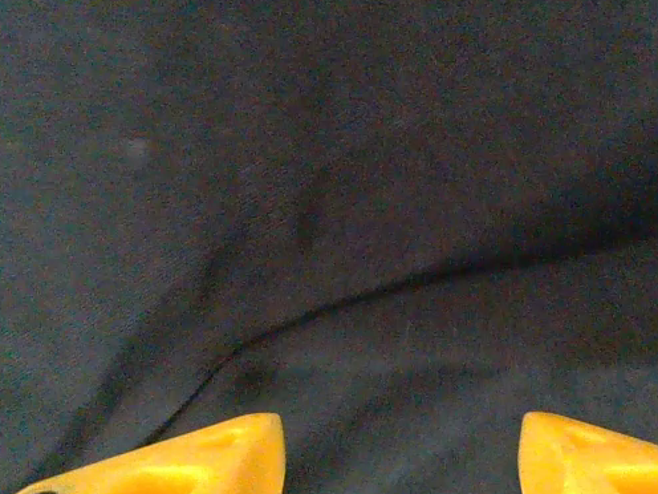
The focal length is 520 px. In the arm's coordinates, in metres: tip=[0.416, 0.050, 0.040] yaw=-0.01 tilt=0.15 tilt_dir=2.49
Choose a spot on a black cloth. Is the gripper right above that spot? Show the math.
Black cloth: at (368, 166)
Spot straight below the gripper: (413, 364)
Offset right in the image ≈ -0.009 m
Offset up in the image ≈ 0.044 m
Image right, in the arm's axes = (cos(yaw), sin(yaw)) = (cos(-0.01), sin(-0.01)) = (1.000, -0.010)
Image up, in the arm's axes = (-sin(yaw), cos(yaw)) = (0.010, 1.000)
Move = offset right × image right + offset up × image up = -0.009 × (1.000, -0.010) + 0.044 × (0.010, 1.000) = (-0.009, 0.044) m
Goal = tip + move = (0.416, 0.050) + (-0.009, 0.044) = (0.407, 0.094) m
Distance to move = √((-0.009)² + 0.044²) = 0.045 m
Lined up (within 0.02 m)? 0.045 ≥ 0.02, so no
